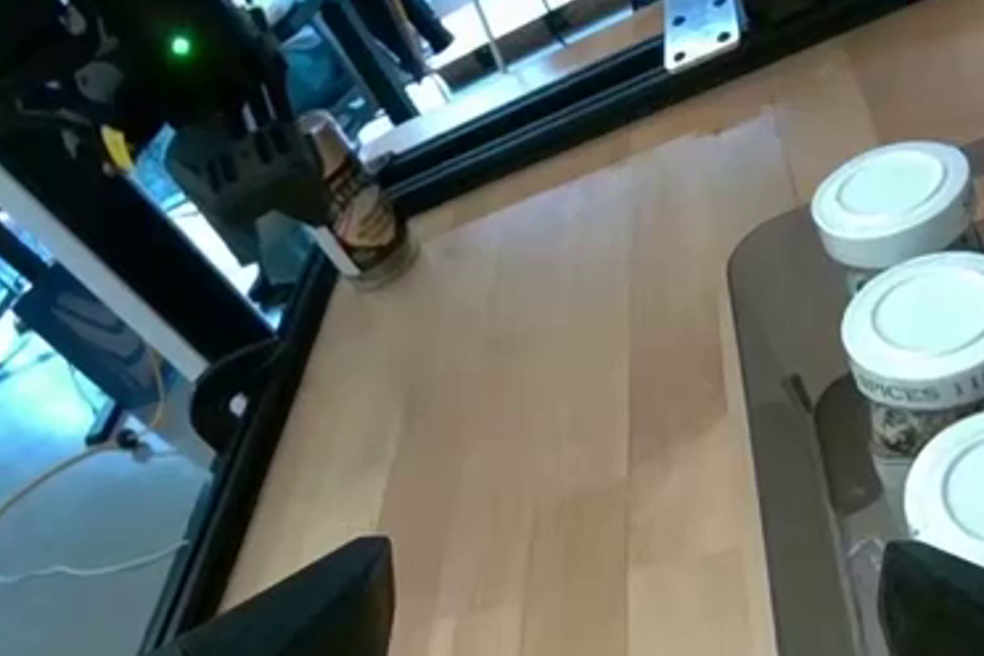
If you guide a person facing the camera toward the round jar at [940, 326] by clock directions, with 12 straight ahead, is it closer to 3 o'clock or 9 o'clock?
9 o'clock
If the gripper moved a little to the left in this view, would it get closer to the round jar?
no
